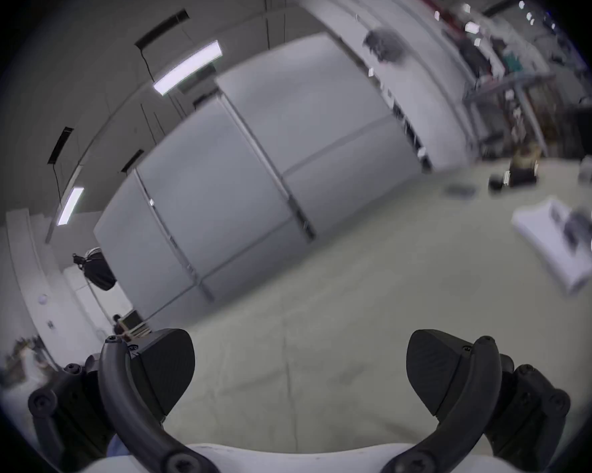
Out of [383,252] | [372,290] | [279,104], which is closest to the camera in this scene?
[372,290]

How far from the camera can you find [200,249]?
143.9 cm

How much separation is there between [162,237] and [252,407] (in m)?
1.60

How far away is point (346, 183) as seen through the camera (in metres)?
1.43

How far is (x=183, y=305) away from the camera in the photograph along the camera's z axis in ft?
4.89

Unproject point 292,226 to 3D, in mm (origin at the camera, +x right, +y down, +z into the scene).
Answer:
(-28, -77, 1465)

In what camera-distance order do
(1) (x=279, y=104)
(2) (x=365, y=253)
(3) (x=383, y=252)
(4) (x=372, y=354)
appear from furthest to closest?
(1) (x=279, y=104) > (2) (x=365, y=253) > (3) (x=383, y=252) > (4) (x=372, y=354)

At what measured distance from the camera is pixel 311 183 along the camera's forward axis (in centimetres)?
141.4

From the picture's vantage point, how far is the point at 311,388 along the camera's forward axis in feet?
0.78

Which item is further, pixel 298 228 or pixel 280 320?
pixel 298 228

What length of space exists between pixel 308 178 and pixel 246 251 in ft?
2.42

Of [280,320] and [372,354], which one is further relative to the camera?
[280,320]

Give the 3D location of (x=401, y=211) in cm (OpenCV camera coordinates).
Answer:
(37.3, -9.1, 60.4)

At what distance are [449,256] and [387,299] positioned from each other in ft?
0.50

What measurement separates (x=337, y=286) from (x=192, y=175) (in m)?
1.43

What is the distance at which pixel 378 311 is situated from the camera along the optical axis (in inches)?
12.04

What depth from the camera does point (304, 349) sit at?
12.97 inches

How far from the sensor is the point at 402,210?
608 mm

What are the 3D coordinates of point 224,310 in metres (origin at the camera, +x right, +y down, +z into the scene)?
(-0.346, 0.353, 0.830)

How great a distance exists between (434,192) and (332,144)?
1025mm

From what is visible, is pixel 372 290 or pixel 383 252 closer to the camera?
pixel 372 290

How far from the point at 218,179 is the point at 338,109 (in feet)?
3.71

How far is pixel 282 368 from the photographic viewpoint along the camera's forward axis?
0.31m
